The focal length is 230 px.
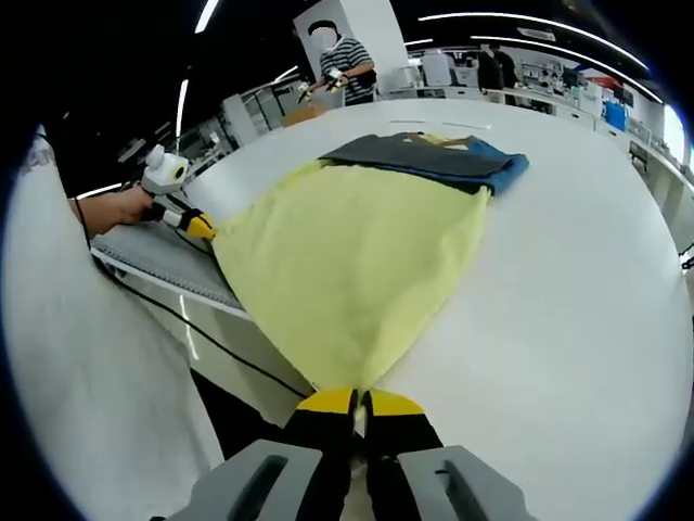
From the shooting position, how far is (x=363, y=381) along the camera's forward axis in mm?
118

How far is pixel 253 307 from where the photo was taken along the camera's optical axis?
0.622 ft

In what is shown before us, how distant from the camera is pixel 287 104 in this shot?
4.01 metres

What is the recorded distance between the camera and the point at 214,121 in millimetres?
3665

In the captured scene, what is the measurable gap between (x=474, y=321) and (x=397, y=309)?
0.165 feet

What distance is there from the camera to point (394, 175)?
0.28m

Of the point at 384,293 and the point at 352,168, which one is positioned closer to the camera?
the point at 384,293

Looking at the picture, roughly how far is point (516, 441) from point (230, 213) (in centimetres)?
48.1

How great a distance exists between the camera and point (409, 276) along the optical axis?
0.530 ft

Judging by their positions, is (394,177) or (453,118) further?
(453,118)

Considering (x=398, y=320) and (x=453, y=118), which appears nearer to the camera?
(x=398, y=320)

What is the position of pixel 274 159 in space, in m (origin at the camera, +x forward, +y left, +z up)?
(0.568, 0.229, 0.345)

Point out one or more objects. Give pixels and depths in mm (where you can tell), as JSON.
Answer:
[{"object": "person", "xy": [345, 59]}, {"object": "yellow garment", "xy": [347, 259], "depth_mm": 193}, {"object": "black cable", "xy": [207, 337]}]

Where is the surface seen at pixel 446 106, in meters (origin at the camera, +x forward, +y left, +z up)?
(0.605, -0.328, 0.618)

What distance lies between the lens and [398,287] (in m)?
0.16

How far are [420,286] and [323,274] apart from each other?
0.08 meters

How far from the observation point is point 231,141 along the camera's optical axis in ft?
13.71

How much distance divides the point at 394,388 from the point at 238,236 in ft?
0.94
